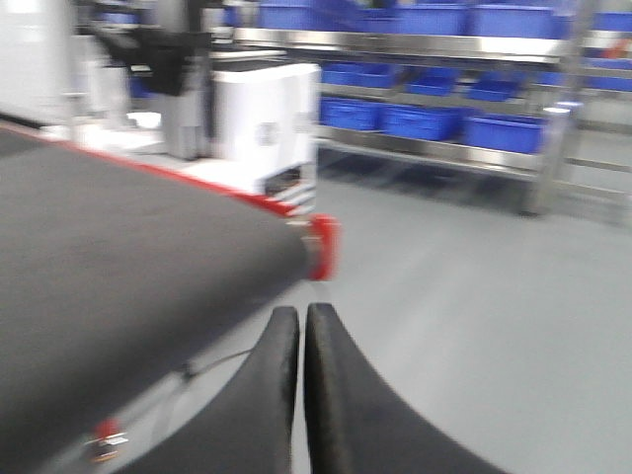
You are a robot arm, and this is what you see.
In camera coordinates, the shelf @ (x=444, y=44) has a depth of 2.572m.
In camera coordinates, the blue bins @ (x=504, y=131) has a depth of 2.577m.
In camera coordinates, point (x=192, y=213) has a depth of 0.645m.
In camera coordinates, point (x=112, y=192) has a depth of 0.716m.
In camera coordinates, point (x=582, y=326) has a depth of 1.790m.
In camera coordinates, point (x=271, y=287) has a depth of 0.570m.
